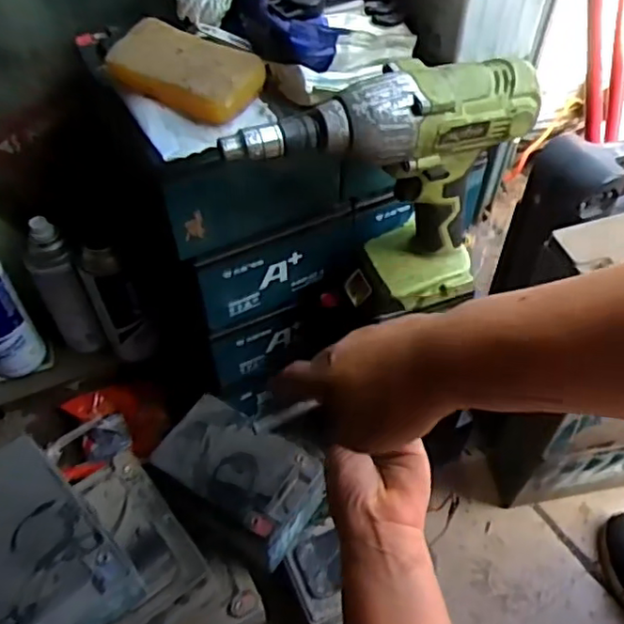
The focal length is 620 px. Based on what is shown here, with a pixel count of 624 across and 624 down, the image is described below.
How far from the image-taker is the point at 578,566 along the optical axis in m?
0.723

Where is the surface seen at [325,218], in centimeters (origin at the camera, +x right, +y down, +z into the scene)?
(1.3, -8.1, 55.0)

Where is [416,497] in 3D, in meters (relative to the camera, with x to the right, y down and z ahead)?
(0.074, 0.131, 0.427)

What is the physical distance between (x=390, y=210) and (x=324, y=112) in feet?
0.687

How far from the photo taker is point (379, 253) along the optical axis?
1.782 feet

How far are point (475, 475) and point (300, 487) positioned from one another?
312mm

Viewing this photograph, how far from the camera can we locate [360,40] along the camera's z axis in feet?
1.509

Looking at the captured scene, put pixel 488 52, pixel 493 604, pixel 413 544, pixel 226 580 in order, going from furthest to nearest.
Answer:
pixel 493 604 → pixel 226 580 → pixel 488 52 → pixel 413 544

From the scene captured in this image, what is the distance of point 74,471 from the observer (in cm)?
60.2

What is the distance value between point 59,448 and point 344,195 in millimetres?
447

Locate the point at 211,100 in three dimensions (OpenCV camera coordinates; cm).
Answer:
(-6.7, -14.2, 43.0)

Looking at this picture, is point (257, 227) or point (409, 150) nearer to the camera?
point (409, 150)

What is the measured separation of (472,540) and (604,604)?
16.3cm

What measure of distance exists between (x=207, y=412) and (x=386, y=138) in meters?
0.351

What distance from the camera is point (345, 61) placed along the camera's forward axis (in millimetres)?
463

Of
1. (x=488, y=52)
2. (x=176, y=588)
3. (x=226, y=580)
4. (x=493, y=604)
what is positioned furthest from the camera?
(x=493, y=604)

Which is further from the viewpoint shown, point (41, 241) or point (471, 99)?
point (41, 241)

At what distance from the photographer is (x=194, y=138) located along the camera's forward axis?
1.464 ft

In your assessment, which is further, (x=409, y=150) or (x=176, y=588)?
(x=176, y=588)

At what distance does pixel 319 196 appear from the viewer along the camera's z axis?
53.6 centimetres

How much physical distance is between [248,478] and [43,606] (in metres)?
0.213

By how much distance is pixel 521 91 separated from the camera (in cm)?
42.5

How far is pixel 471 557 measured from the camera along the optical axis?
723 mm
